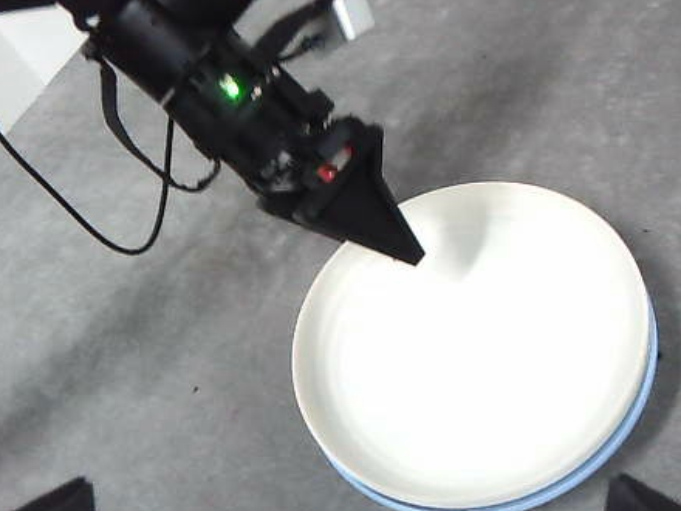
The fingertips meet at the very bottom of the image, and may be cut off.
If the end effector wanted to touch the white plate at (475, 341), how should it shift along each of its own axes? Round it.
Right by 3 inches, down by 3 inches, forward by 11 inches.
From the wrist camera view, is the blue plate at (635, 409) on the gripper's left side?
No.
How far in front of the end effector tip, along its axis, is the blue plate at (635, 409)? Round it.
8 inches.
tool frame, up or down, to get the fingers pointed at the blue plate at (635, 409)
Down.
